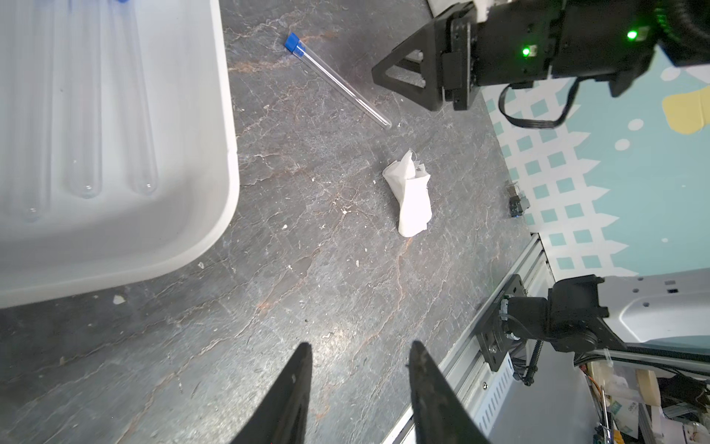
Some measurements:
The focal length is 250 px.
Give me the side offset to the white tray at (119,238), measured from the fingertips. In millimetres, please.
Left: 150 millimetres.
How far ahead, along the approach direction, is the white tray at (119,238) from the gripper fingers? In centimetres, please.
7.1 centimetres.
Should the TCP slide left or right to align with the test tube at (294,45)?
Left.
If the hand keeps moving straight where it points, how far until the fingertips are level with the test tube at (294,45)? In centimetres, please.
26.4 centimetres.
